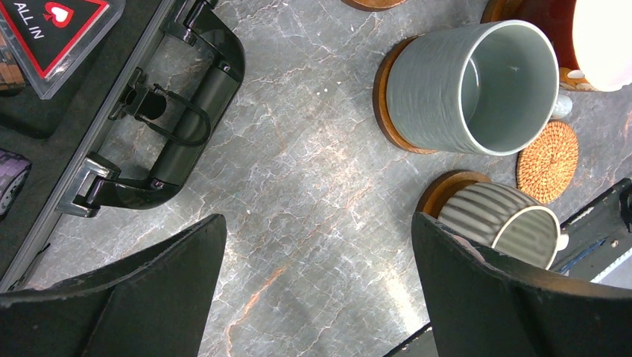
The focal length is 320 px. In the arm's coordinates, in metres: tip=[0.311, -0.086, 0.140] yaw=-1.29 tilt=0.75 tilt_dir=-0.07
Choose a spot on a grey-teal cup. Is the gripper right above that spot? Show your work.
Grey-teal cup: pixel (477, 82)
Going straight down, the gripper lands at: (269, 174)
Error right in the image: about 0.194 m
Error up in the image: about 0.079 m
Image right, in the arm's axes = (cos(yaw), sin(yaw)) = (cos(-1.29), sin(-1.29)) = (0.277, -0.961)
Image up, in the arm's axes = (-sin(yaw), cos(yaw)) = (0.961, 0.277)
Move = error right * image right + error up * image up = 0.194 * (0.277, -0.961) + 0.079 * (0.961, 0.277) = (0.130, -0.165) m
Target = tip + move = (0.311, -0.086) + (0.130, -0.165) = (0.441, -0.251) m
Length of the move = sqrt(0.130^2 + (-0.165)^2) = 0.210 m
Lined up (within 0.02 m)? 0.210 >= 0.02, so no
